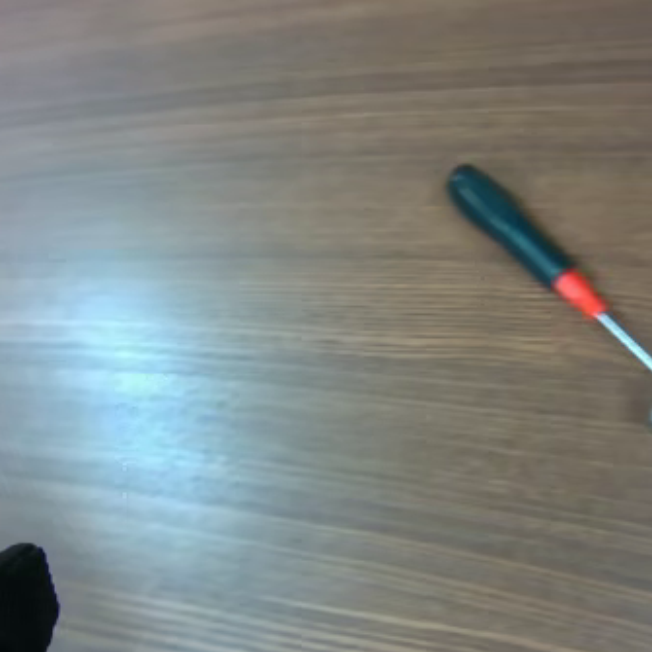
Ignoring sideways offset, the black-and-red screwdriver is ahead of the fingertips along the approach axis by 22.9 cm.
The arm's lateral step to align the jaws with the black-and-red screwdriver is 5.8 cm right.
